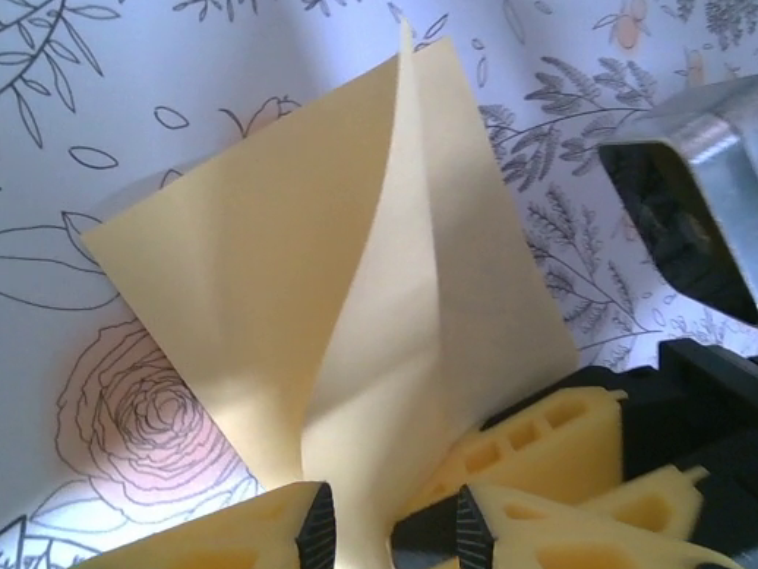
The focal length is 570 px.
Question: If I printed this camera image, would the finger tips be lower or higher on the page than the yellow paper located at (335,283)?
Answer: In the camera image, the finger tips appear lower than the yellow paper located at (335,283).

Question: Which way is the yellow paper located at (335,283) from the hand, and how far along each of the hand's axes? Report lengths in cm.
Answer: You'd move 1.3 cm to the left, 2.1 cm up and 4.4 cm forward.

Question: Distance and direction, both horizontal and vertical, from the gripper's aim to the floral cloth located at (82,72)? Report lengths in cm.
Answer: Approximately 5.4 cm to the left and 6.5 cm up.

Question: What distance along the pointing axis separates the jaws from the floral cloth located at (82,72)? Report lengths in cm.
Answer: 3.3 cm along the approach axis.

